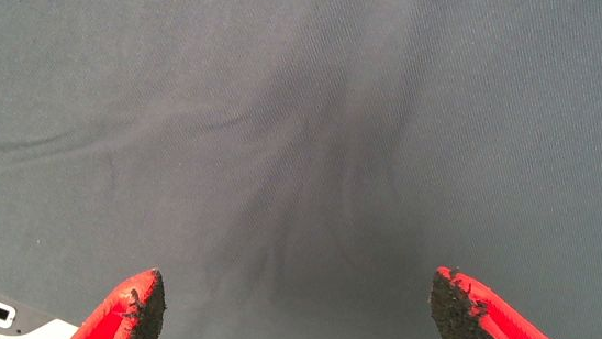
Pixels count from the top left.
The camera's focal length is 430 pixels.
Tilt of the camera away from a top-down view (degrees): 21
